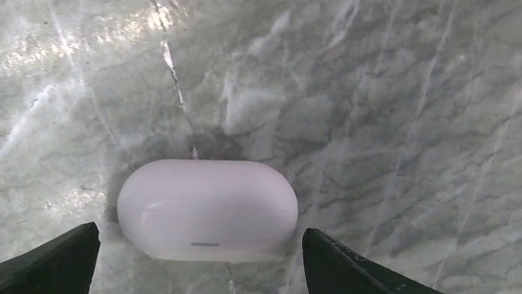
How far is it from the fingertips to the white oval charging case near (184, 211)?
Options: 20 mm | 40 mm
20 mm
